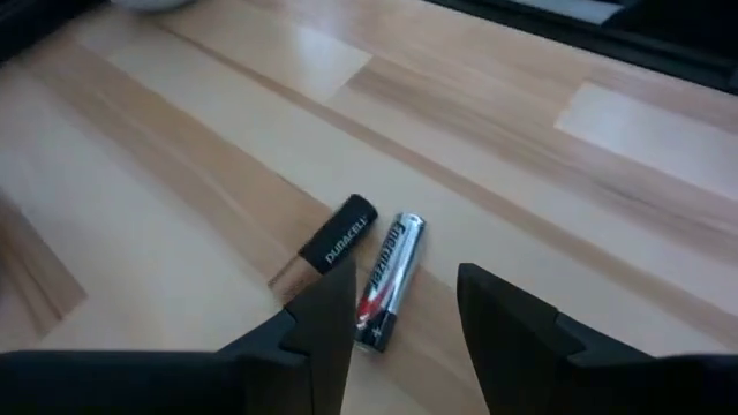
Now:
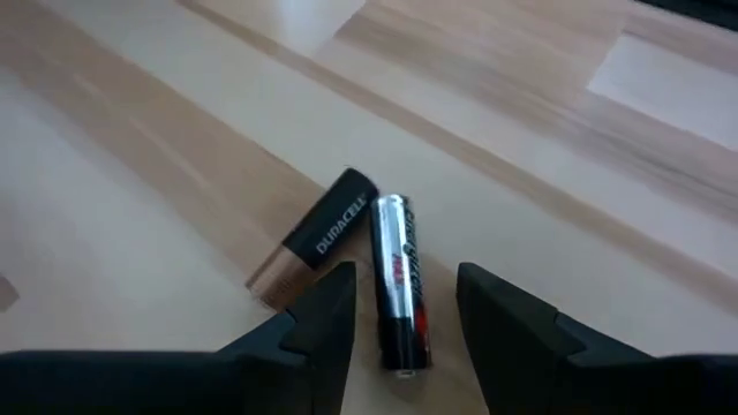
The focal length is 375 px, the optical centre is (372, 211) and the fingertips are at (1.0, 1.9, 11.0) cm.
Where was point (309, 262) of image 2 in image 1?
[319, 269]
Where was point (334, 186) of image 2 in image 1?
[341, 209]
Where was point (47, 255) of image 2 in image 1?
[109, 265]
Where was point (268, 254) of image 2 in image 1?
[286, 261]
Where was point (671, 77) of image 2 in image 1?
[626, 118]
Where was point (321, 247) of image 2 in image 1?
[329, 257]
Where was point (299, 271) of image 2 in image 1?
[310, 276]
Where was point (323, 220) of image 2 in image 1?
[331, 236]
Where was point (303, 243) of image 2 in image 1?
[315, 254]
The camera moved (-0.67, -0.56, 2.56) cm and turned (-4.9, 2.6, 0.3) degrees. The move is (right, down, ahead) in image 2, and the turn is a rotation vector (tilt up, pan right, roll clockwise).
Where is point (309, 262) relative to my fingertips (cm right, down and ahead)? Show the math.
In image 1: (319, 269)
Lens distortion: small
With the camera's turn undone = (319, 269) rotated by (4.9, -2.6, -0.3) degrees = (302, 237)
Parallax in y = 237 - 262 = -25 px
Pixels from centre = 237 - 211 = 26 px
Depth = (focal length × move down - pixels from centre × move ahead) / parallax = (375 × (-0.56) - 26 × 2.56) / (-25) = (-210 - 66.56) / (-25) = -276.56 / (-25) = 11.1 cm
Right of the camera = (x - centre x) × depth / focal length = (309 - 372) × 11.1 / 375 = -1.9 cm
Down from the camera = (y - centre y) × depth / focal length = (262 - 211) × 11.1 / 375 = 1.5 cm
Offset = (right, down, depth) - fingertips = (-1.9, 1.5, 11.1) - (1.0, 1.9, 11.0) = (-2.9, -0.4, 0.1) cm
Between the fingers? maybe
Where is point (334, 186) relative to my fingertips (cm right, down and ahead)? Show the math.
In image 1: (341, 209)
Lens distortion: small, but the shift is too small to rely on once the turn is undone
Estimated depth ≈ 11.4 cm
Right of the camera = (x - centre x) × depth / focal length = (334 - 372) × 11.4 / 375 = -1.2 cm
Down from the camera = (y - centre y) × depth / focal length = (186 - 211) × 11.4 / 375 = -0.8 cm
Offset = (right, down, depth) - fingertips = (-1.2, -0.8, 11.4) - (1.0, 1.9, 11.0) = (-2.2, -2.7, 0.4) cm
Between the fingers? no
